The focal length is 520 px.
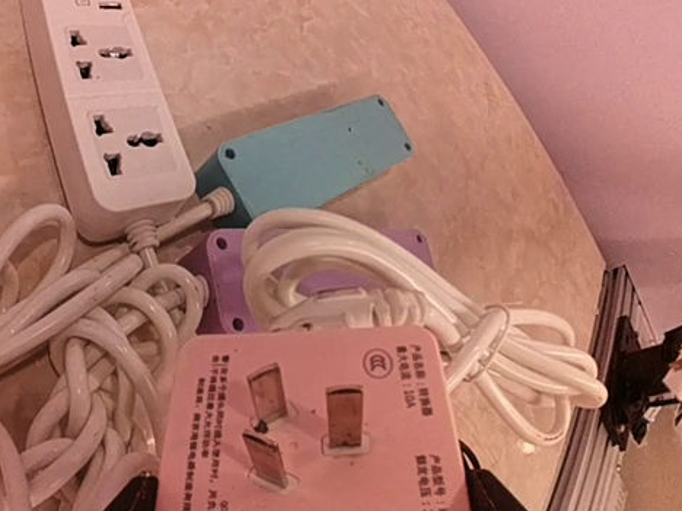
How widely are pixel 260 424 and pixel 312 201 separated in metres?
0.18

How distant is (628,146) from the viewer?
0.64m

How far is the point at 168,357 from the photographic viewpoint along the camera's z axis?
19.5 centimetres

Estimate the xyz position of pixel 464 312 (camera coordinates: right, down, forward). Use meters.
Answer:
(0.045, 0.021, 0.184)

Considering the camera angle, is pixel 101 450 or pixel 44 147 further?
pixel 44 147

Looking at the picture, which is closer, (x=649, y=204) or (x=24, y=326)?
(x=24, y=326)

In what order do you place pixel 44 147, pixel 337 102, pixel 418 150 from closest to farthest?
pixel 44 147
pixel 337 102
pixel 418 150

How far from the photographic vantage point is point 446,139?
1.501 ft

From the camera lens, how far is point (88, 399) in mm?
164

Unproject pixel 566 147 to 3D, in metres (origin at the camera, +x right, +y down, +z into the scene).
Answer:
(0.327, -0.153, 0.688)

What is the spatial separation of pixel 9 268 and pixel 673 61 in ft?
2.39

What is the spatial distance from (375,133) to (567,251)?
0.36 m

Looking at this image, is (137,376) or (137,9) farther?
(137,9)

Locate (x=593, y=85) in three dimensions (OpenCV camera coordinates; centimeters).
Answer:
(34.9, -23.0, 62.3)

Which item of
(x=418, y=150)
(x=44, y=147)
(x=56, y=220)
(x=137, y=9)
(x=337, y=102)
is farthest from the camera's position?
(x=418, y=150)

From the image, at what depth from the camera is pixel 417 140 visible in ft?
1.39

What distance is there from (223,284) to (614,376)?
1.754 feet

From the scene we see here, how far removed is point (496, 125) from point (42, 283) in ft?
1.64

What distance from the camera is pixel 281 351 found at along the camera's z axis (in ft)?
0.37

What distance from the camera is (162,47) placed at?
0.894 ft

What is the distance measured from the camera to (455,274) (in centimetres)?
39.6

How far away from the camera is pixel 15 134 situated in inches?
7.82

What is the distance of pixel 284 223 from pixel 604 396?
0.17m
